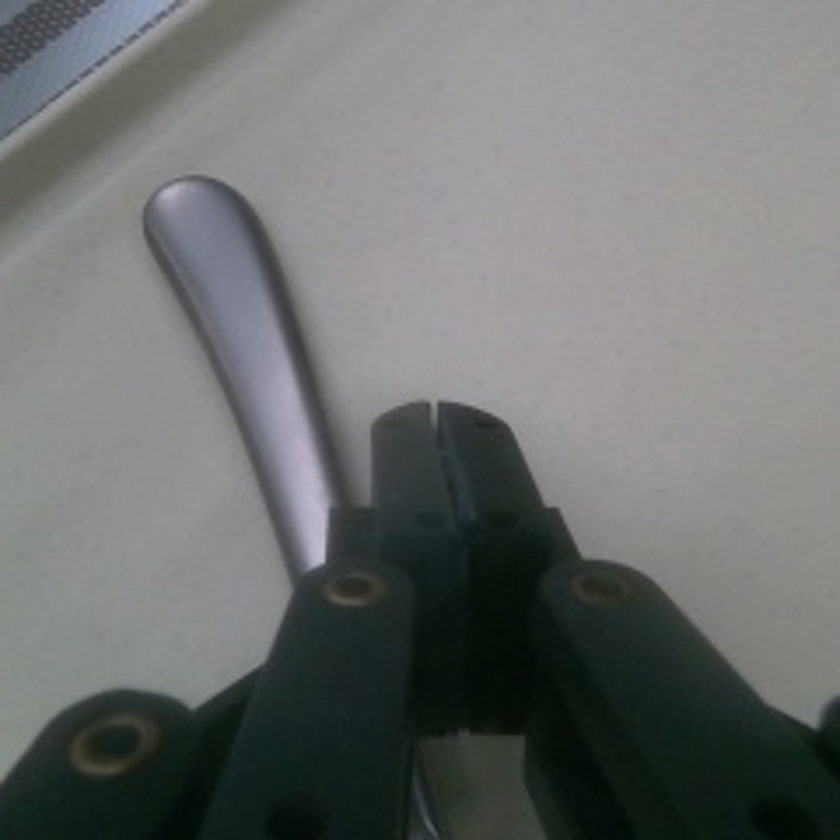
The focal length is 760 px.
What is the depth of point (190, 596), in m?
0.111
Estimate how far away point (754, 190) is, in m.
0.132
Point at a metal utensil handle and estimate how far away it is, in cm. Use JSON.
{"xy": [253, 351], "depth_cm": 12.3}
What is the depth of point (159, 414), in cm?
12.1
